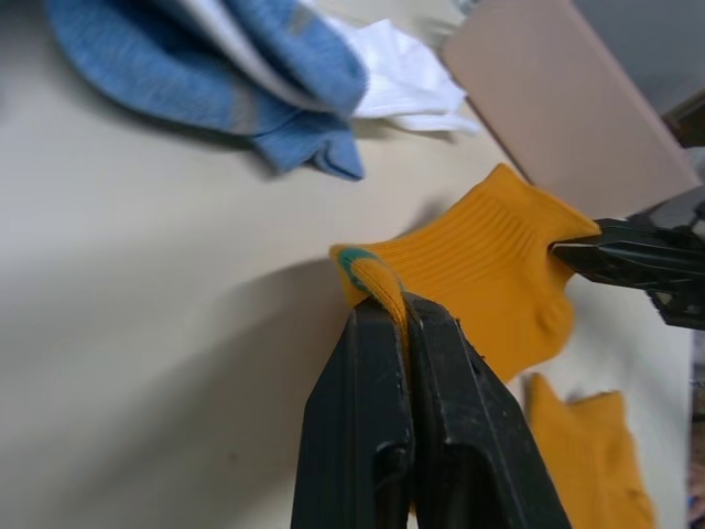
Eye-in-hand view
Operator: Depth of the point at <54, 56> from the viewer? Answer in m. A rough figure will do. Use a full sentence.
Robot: The point at <54, 56> is at a depth of 0.13 m.
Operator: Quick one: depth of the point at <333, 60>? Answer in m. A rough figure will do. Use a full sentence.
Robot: Seen from the camera, the point at <333, 60> lies at a depth of 0.15 m.
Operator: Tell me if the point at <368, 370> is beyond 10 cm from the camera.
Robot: no
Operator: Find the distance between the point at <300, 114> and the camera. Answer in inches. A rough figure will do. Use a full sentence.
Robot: The point at <300, 114> has a depth from the camera of 7 in.
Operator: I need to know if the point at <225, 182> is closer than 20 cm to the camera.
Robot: yes
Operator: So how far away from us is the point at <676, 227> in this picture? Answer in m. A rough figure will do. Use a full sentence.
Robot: From the lens, the point at <676, 227> is about 0.22 m away.
